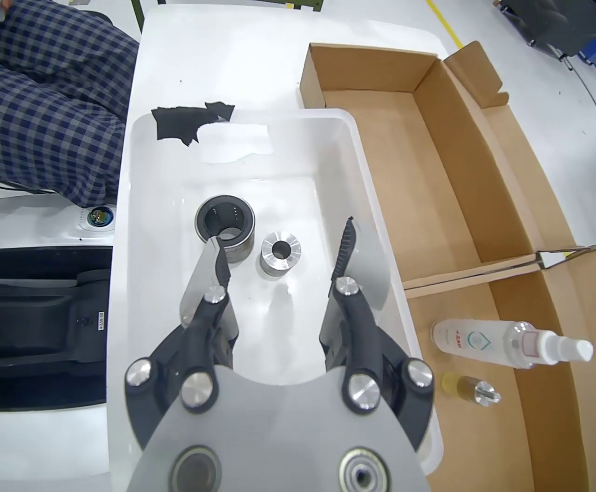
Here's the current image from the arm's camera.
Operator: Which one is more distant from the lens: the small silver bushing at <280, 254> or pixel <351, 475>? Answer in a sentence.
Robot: The small silver bushing at <280, 254> is the farther one.
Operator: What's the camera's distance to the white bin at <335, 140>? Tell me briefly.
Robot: Close to 0.229 meters.
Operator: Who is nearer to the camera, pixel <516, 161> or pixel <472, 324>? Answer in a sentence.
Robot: That would be pixel <472, 324>.
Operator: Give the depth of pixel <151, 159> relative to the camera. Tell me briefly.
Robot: Roughly 0.205 meters.
